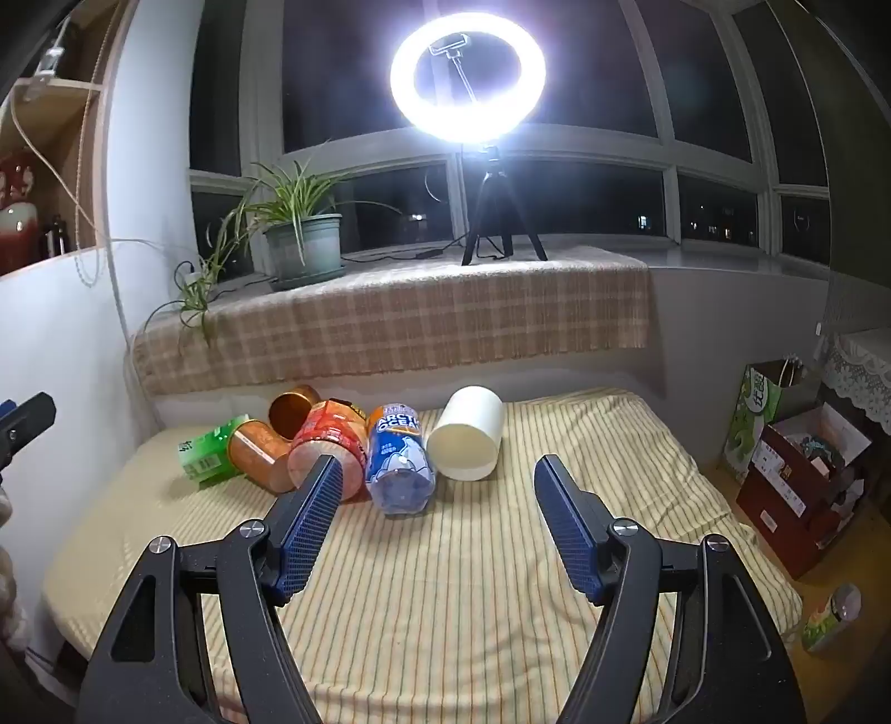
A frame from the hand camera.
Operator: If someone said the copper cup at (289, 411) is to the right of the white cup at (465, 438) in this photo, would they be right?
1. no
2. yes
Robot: 1
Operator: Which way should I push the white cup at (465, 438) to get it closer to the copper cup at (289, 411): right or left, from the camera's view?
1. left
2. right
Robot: 1
